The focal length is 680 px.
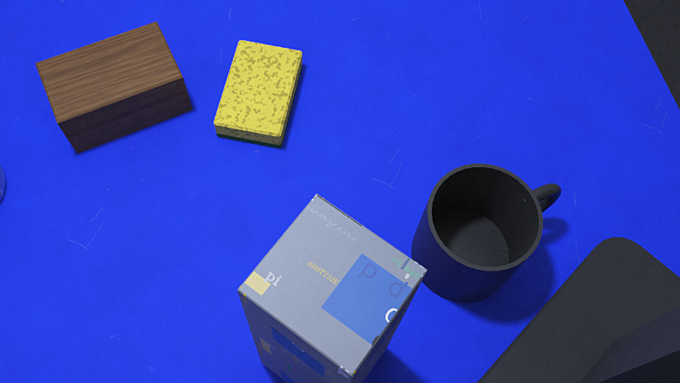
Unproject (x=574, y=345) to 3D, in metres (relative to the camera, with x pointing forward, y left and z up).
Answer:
(0.516, -0.179, -0.117)

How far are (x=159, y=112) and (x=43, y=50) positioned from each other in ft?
0.45

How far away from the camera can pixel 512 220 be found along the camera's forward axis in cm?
53.0

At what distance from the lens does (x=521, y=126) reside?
1.988ft

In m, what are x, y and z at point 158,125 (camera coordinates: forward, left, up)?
(0.590, 0.158, 0.057)

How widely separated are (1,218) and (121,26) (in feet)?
0.68

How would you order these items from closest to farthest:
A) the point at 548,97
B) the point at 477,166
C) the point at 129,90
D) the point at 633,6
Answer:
1. the point at 477,166
2. the point at 129,90
3. the point at 548,97
4. the point at 633,6

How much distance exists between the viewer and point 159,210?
557 millimetres

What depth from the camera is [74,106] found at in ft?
1.75

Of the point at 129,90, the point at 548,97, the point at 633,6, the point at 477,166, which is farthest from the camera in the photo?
the point at 633,6

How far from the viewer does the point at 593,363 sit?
1.675ft

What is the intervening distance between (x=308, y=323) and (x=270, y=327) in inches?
1.51

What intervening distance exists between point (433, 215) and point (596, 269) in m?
0.14

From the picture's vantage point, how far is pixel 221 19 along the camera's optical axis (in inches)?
25.21

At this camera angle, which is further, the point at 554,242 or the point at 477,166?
the point at 554,242

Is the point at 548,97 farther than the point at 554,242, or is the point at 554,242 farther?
the point at 548,97

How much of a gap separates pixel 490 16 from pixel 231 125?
279 mm

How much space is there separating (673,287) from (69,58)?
0.52 m

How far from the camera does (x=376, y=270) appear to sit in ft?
1.12

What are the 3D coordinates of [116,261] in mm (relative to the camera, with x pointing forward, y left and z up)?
(537, 178, -56)

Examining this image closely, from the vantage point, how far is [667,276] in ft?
1.78

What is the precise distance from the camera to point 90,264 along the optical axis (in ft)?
1.76
